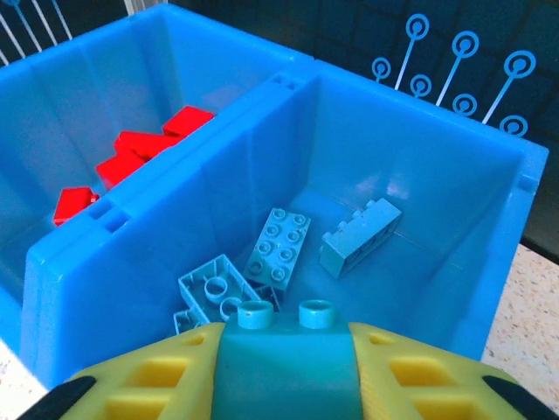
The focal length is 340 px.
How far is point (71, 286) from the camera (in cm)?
13.7
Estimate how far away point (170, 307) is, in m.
0.211
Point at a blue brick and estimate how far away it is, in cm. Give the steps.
Position in the image: (214, 288)
Edges: (173, 315), (242, 277)
Size in the image = sqrt((242 - 173)^2 + (315 - 277)^2) = 79 px
True size: about 4.9 cm
Distance from the camera = focal length * true size / size in the image = 340 * 4.9 / 79 = 21.1 cm
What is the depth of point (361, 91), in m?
0.220
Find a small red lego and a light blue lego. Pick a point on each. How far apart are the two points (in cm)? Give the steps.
Small red lego: pixel (76, 199), depth: about 25.2 cm
Light blue lego: pixel (355, 238), depth: about 24.0 cm
Offset in the image plane: about 20.7 cm
Depth offset = 25.2 - 24.0 = 1.2 cm
Distance = sqrt(offset in the image plane^2 + depth offset^2) = sqrt(20.7^2 + 1.2^2) = 20.7 cm
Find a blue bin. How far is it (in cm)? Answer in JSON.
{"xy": [320, 140], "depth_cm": 26.4}
